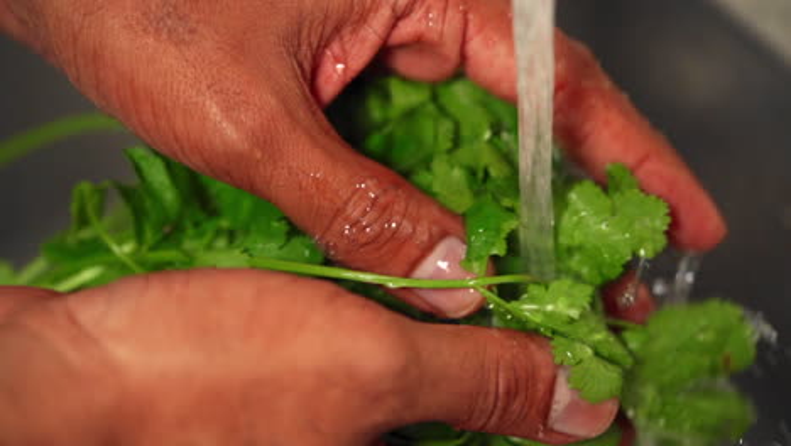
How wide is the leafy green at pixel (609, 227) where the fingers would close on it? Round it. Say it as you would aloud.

One inch

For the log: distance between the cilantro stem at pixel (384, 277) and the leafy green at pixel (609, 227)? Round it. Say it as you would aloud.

Two inches

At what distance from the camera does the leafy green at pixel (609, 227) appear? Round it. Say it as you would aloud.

Twelve inches

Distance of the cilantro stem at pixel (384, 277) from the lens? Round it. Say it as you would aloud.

Twelve inches

